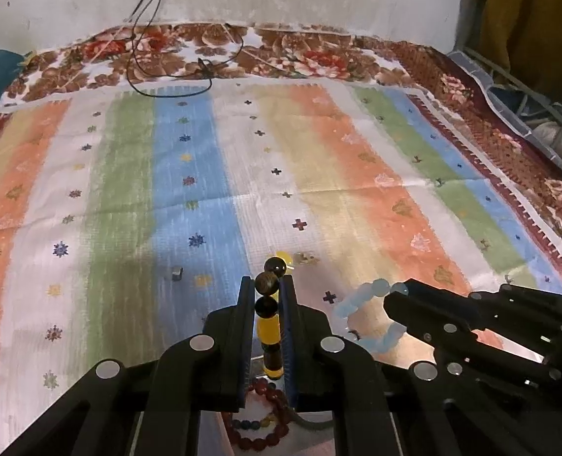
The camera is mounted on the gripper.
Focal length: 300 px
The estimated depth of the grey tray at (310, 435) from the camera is 246 mm.
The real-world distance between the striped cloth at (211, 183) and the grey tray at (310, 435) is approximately 365 mm.
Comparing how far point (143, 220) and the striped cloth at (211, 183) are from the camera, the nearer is point (143, 220).
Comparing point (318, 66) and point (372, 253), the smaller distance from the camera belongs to point (372, 253).
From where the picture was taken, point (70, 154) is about 435 mm away.
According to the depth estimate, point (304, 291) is 356 mm from the camera.
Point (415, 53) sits 942 mm from the camera.
